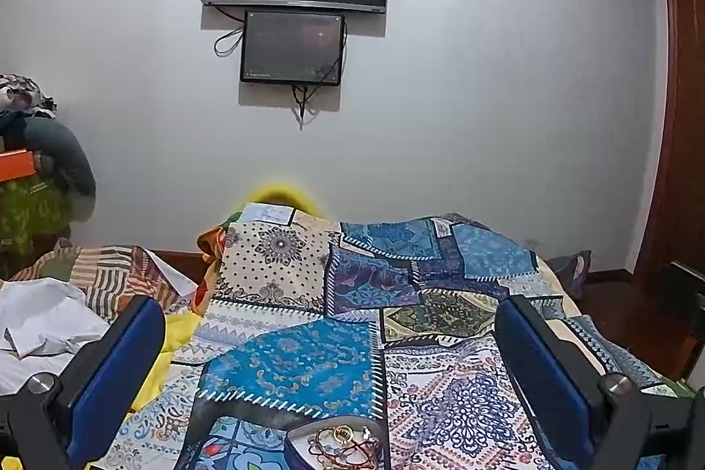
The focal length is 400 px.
1. Going by the picture alone, is the smaller screen up or down from the jewelry box at (x=336, y=458)? Choose one.
A) up B) down
A)
2. In terms of width, is the smaller screen larger than 200 millimeters?
A) Yes B) No
A)
3. For the smaller screen to reach the white cloth at (x=18, y=339), which depth direction relative to the camera is needed: farther or closer?
A) closer B) farther
A)
4. The white cloth at (x=18, y=339) is the destination. Which way should the jewelry box at (x=336, y=458) be pushed: left or right?
A) right B) left
B)
